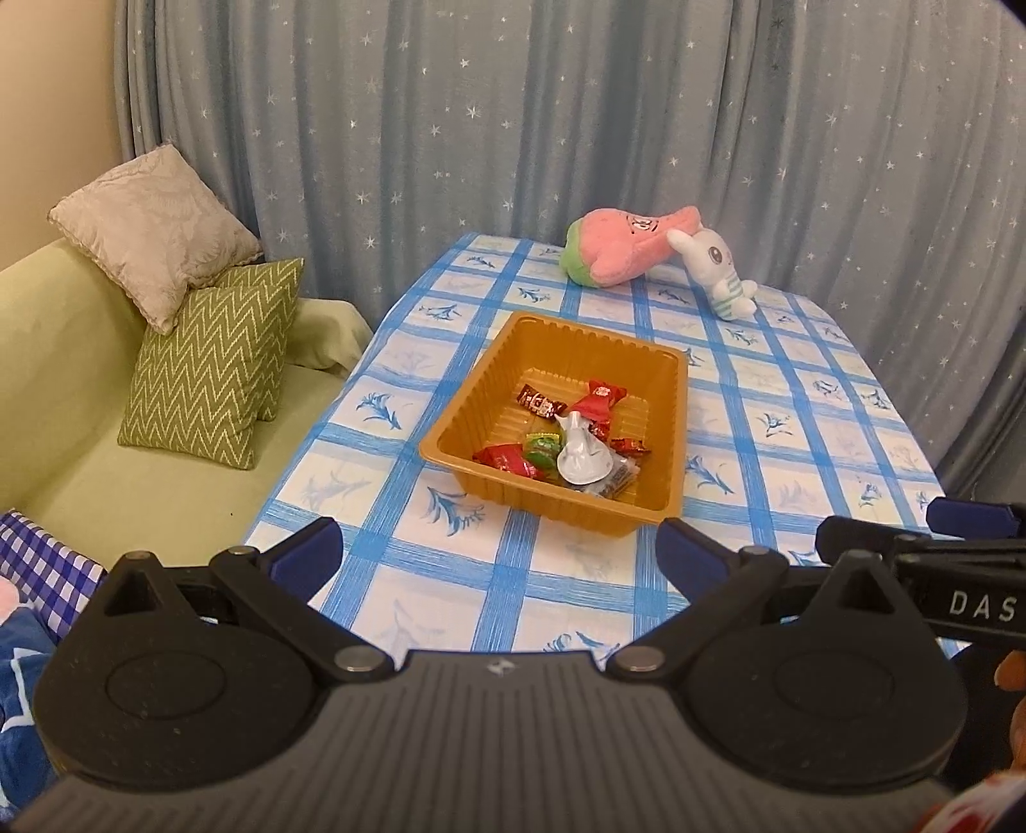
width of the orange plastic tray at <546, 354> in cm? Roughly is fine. approx. 22 centimetres
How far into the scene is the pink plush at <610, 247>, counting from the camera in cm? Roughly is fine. approx. 72 centimetres
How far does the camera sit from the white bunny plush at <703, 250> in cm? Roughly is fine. approx. 69 centimetres
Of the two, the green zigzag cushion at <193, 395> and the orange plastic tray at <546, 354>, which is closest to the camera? the orange plastic tray
